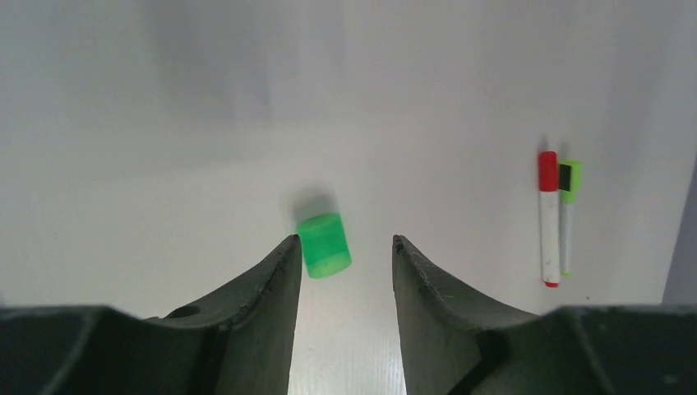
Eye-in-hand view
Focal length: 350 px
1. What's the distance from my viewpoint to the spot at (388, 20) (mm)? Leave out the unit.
194
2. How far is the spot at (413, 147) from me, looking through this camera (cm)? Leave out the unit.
22.0
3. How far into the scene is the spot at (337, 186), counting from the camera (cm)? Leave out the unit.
20.4
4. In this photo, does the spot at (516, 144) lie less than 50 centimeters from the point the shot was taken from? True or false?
true
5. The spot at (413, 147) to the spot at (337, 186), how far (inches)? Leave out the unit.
2.2
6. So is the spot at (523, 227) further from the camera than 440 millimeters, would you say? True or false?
false
